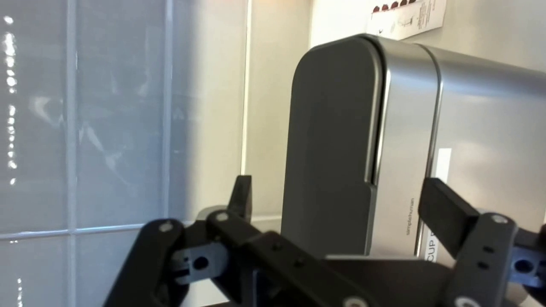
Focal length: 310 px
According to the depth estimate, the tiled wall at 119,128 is 38.0cm from the camera.
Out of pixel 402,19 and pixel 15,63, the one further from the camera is pixel 402,19.
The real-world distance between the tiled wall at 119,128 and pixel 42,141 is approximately 7.8cm.
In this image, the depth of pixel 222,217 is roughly 11.5cm.
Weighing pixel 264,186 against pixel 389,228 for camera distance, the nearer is pixel 389,228.
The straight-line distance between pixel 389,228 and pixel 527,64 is 25.8cm.
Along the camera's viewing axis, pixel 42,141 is 35.0cm out.
